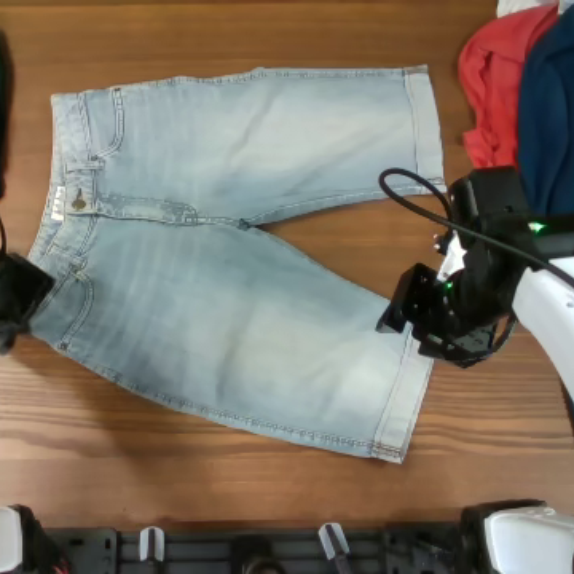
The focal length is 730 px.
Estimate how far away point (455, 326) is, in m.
0.693
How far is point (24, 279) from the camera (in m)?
0.822
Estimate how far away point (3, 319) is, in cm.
77.9
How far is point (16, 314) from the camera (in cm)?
80.7
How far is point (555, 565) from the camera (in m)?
0.558
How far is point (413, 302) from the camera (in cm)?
71.5
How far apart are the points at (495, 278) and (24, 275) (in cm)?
50.4
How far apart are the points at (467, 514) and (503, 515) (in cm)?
6.5
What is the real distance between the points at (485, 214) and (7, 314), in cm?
49.1
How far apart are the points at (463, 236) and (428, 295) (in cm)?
8.2
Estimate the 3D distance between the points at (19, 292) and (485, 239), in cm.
50.1
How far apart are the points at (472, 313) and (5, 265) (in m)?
0.503
